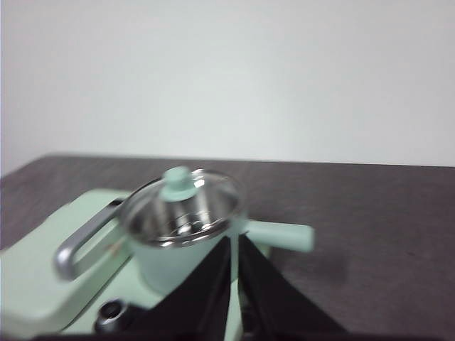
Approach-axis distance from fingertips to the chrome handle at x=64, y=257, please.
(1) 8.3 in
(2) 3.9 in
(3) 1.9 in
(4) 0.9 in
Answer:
(1) 8.3 in
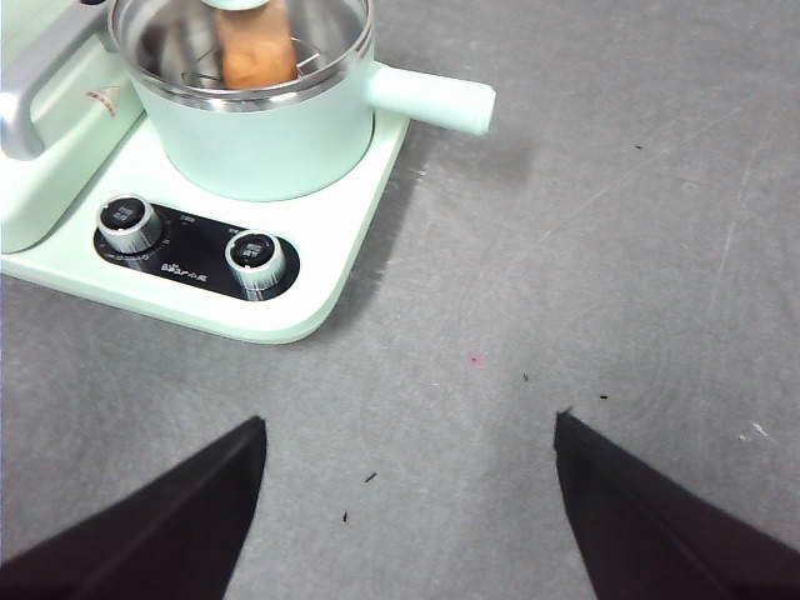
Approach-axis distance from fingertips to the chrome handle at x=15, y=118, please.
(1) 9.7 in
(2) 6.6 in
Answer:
(1) 9.7 in
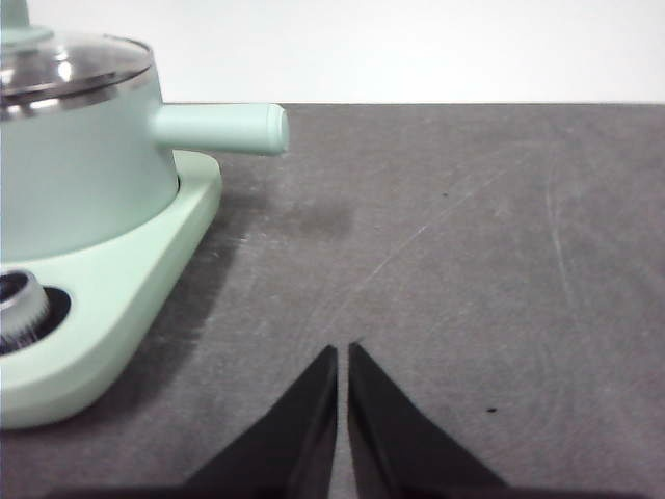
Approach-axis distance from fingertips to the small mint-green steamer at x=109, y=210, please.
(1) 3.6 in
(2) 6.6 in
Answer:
(2) 6.6 in
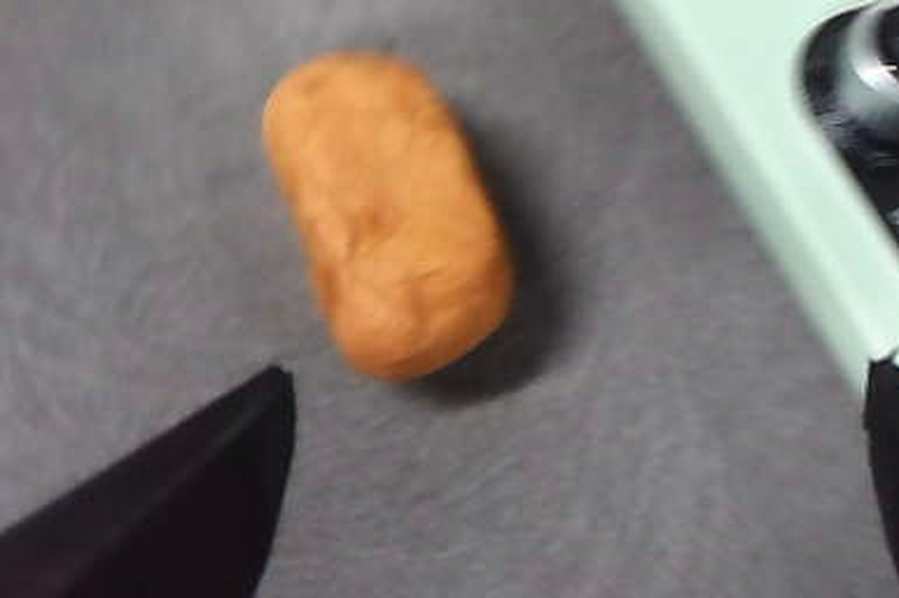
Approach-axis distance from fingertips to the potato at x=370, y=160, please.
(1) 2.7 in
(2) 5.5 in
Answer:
(2) 5.5 in
